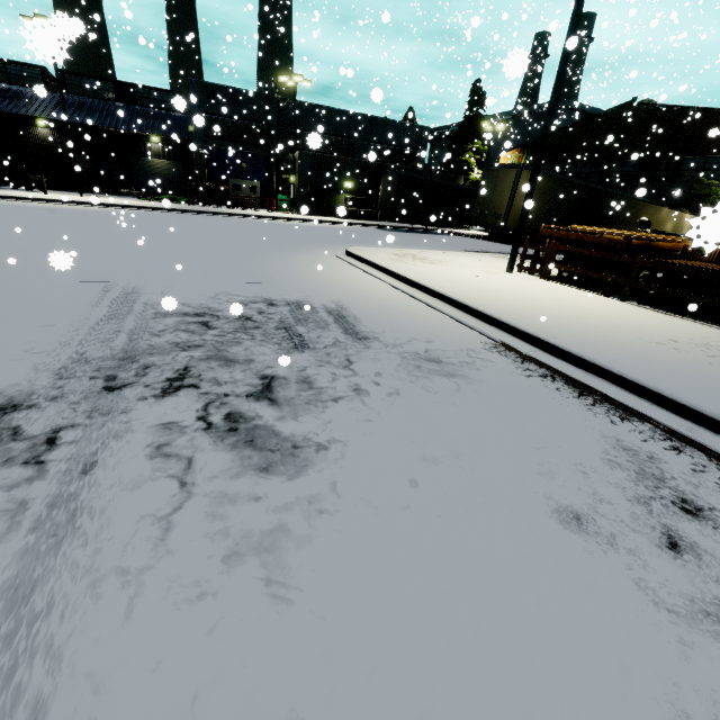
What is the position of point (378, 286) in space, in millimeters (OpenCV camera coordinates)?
(497, -1975, 9648)

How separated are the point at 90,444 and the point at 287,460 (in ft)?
5.33

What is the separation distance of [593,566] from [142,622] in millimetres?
2709

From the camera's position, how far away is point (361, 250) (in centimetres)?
1404

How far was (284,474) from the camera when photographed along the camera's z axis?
2.89m

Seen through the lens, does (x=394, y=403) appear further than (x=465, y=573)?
Yes

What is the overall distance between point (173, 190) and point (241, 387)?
4604 centimetres

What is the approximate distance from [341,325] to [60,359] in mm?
3895

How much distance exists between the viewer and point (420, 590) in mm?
2127

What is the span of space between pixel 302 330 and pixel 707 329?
8.52m

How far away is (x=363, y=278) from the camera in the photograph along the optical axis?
10414 mm

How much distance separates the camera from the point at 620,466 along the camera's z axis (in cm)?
342

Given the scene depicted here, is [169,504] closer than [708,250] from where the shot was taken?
No

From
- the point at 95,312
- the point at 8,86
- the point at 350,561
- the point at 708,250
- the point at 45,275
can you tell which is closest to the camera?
the point at 708,250

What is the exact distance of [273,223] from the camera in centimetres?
2466

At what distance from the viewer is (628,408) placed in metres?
4.40

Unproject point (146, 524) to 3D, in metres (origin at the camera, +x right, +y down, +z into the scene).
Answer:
(-1.39, 1.07, 2.34)

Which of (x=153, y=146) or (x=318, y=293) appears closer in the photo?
(x=318, y=293)

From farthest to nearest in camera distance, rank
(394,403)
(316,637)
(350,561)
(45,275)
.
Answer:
1. (45,275)
2. (394,403)
3. (350,561)
4. (316,637)

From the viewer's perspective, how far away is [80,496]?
2.50 meters

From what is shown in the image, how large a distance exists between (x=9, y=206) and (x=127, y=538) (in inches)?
985

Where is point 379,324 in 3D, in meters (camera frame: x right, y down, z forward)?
(0.36, -0.66, 6.66)

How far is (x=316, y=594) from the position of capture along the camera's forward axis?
6.68 ft
